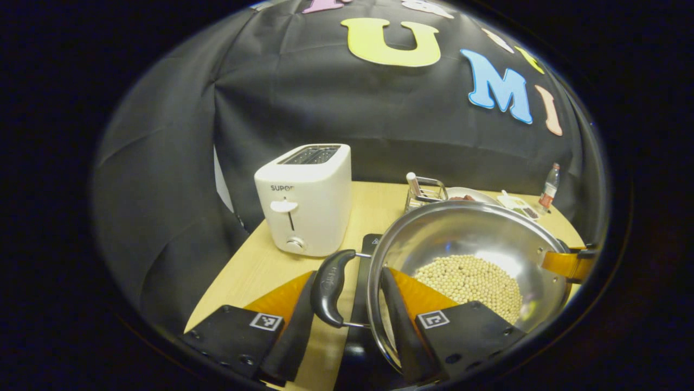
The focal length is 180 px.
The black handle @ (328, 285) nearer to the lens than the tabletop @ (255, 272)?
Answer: yep
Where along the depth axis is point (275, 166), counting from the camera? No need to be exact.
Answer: 0.22 m
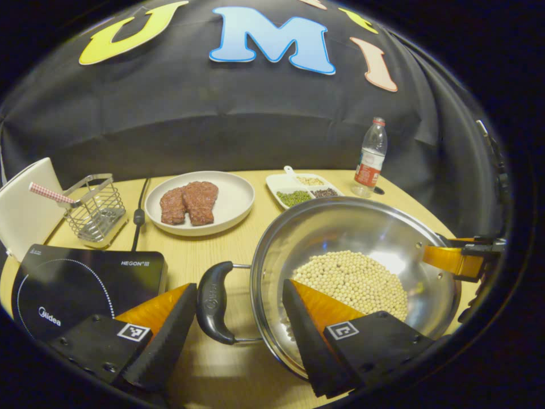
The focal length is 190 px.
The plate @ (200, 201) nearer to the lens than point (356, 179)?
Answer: yep
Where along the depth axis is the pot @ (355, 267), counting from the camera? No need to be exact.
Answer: 0.21 m
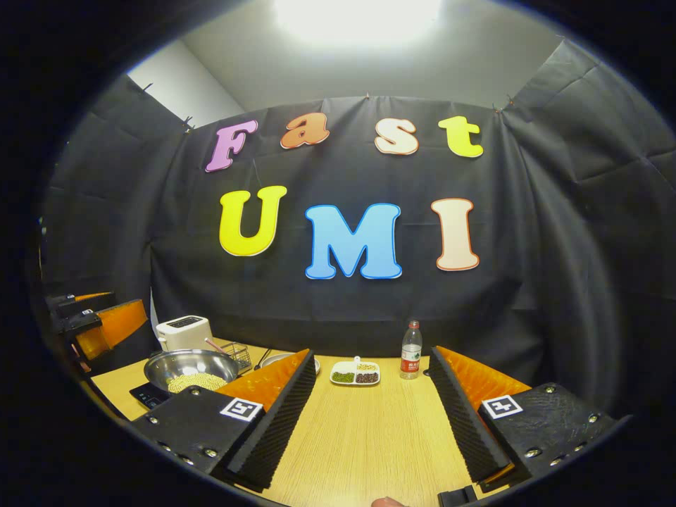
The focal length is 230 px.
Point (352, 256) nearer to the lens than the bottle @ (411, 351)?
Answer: nope
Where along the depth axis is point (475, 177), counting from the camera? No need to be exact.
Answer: 0.75 m
